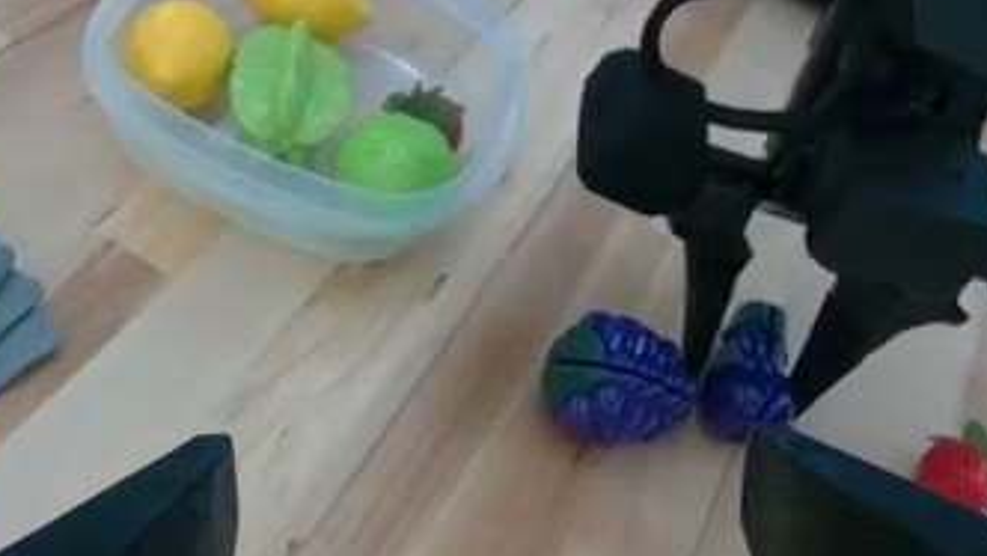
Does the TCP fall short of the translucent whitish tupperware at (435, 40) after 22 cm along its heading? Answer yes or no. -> yes
